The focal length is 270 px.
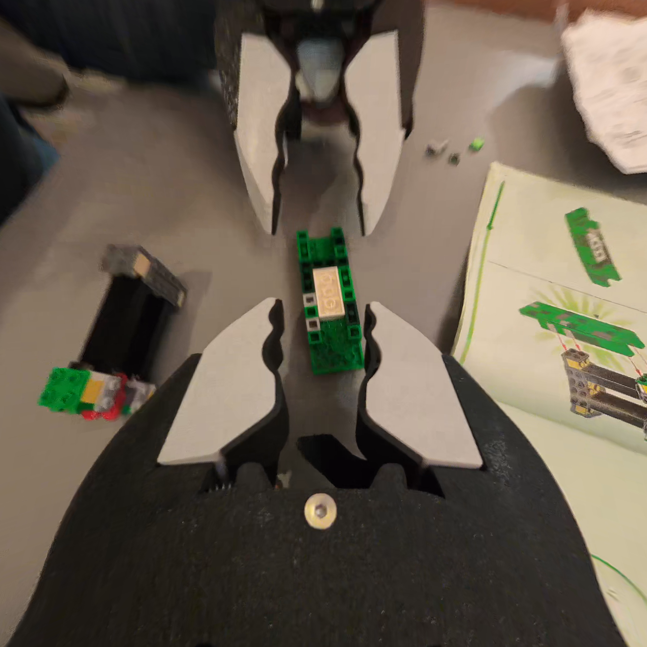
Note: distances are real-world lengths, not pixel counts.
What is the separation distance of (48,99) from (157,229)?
1.162 feet

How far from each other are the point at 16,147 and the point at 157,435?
28.9cm

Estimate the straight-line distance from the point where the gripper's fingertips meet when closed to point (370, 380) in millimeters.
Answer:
68

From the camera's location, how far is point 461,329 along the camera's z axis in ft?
0.531

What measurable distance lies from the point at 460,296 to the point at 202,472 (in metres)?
0.185

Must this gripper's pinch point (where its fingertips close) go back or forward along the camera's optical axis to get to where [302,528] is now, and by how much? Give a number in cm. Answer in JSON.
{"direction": "back", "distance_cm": 9.6}

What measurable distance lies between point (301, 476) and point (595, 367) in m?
0.175

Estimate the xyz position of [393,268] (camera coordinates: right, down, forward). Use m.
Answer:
(0.050, -0.039, 0.196)

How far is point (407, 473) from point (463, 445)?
0.049 feet

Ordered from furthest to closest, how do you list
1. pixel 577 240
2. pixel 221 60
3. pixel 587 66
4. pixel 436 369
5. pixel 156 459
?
pixel 587 66 > pixel 577 240 > pixel 221 60 > pixel 436 369 > pixel 156 459

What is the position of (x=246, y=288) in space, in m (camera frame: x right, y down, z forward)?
(-0.054, -0.025, 0.190)

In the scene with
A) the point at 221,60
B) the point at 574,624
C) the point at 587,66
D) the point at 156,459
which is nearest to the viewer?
the point at 574,624

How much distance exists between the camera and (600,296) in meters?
0.182

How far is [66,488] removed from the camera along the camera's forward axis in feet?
0.484

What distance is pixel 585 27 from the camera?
251 mm

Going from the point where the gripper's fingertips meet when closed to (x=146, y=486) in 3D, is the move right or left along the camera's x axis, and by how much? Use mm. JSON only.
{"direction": "left", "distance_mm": 37}

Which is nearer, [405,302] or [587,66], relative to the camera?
[405,302]

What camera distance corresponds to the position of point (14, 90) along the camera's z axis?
1.148ft

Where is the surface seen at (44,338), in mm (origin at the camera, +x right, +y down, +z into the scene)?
(-181, 10, 177)

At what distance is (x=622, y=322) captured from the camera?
0.171m

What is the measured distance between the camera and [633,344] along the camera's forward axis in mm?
161

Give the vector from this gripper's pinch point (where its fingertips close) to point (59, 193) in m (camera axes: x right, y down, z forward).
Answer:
(-0.211, -0.094, 0.074)

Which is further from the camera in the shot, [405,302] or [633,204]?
[633,204]

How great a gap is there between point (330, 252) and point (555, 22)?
15.26 inches

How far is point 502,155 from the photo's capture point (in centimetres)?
23.2

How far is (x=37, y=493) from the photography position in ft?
0.480

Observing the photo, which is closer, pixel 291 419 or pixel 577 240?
pixel 291 419
